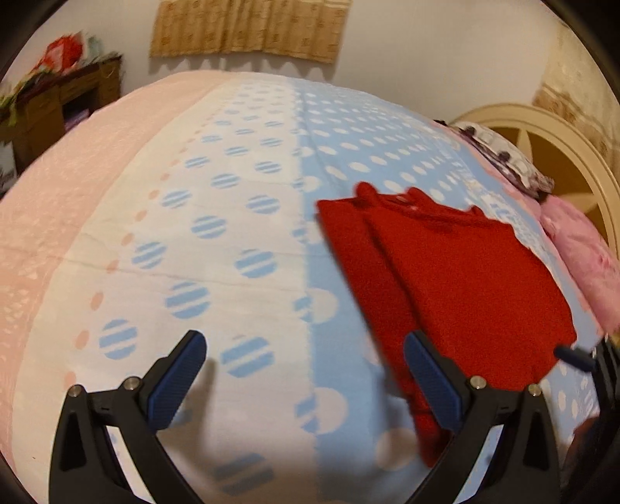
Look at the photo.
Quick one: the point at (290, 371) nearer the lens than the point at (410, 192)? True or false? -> true
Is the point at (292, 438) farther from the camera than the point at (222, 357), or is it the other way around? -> Of the point at (292, 438) and the point at (222, 357), the camera is farther from the point at (222, 357).
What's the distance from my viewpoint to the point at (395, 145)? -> The point at (395, 145) is at a depth of 0.432 meters.
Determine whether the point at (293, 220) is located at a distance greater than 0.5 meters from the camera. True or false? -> false
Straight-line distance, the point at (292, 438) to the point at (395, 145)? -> The distance from the point at (292, 438) to the point at (395, 145) is 0.519 meters.
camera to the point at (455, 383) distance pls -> From the viewpoint of this photo, the point at (455, 383) is 0.065 meters away.
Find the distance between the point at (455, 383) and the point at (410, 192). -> The actual distance between the point at (455, 383) and the point at (410, 192) is close to 0.272 meters.
